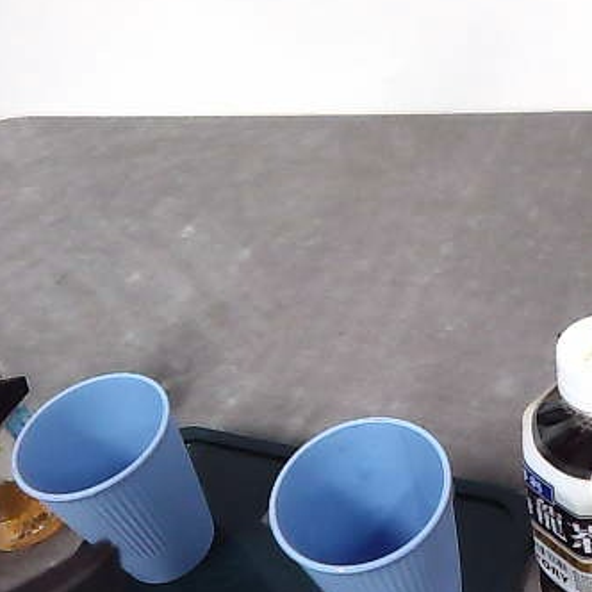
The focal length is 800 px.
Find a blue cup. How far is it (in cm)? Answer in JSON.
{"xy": [102, 453], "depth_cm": 45.5}
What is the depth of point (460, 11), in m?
0.702
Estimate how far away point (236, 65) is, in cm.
81.7
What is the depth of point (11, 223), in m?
0.797
